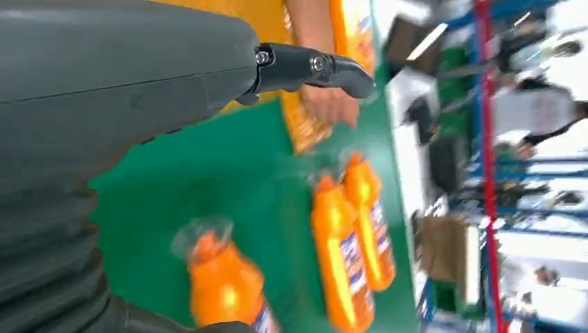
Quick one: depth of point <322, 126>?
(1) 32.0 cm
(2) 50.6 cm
(2)
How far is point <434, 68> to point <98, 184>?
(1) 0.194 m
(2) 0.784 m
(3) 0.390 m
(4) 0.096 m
(2)
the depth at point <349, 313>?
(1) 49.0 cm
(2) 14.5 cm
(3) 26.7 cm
(1)
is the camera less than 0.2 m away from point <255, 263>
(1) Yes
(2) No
(2)
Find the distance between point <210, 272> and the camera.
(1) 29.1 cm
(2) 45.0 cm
(1)
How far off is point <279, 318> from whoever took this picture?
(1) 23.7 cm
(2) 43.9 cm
(2)
